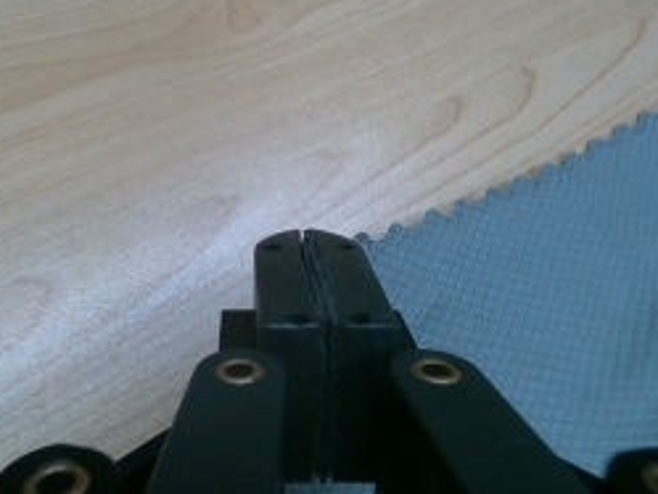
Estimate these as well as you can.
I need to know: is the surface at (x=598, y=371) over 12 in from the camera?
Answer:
no
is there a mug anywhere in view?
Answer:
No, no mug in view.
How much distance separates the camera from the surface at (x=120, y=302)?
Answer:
approximately 5.1 in
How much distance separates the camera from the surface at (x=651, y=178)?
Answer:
approximately 7.6 in
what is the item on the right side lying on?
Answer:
It's lying on a light wood-grain surface.
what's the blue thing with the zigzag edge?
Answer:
It's a piece of cloth with a fine grid texture.
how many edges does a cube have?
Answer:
12 edges
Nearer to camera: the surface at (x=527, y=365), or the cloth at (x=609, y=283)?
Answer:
the surface at (x=527, y=365)
